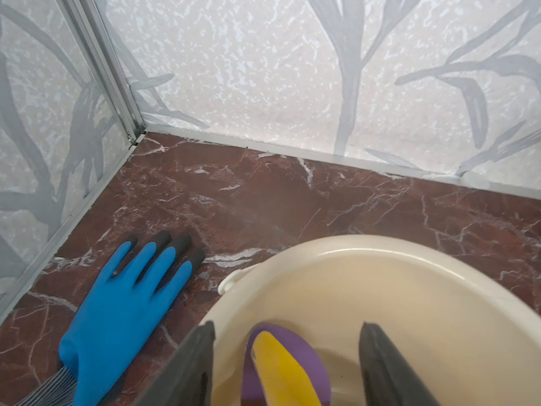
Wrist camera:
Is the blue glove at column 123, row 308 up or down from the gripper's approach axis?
down
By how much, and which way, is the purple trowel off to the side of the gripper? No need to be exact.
2 cm to the left
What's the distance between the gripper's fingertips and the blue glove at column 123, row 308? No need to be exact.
27 cm
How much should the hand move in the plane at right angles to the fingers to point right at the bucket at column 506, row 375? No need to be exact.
13 cm to the right, 8 cm down
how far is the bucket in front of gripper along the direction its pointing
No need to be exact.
4 cm
